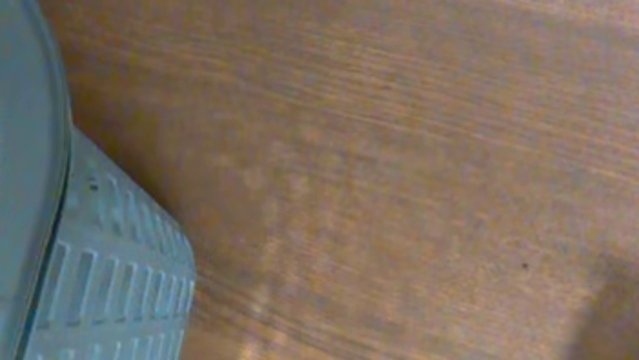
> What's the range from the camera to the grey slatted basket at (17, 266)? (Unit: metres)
approximately 0.128 m
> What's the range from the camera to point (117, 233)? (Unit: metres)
approximately 0.223 m
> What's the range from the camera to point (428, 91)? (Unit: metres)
approximately 0.427 m
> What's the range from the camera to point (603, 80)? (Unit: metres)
approximately 0.414 m
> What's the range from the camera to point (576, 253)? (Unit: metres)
approximately 0.390 m
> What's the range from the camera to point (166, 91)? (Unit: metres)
approximately 0.450 m
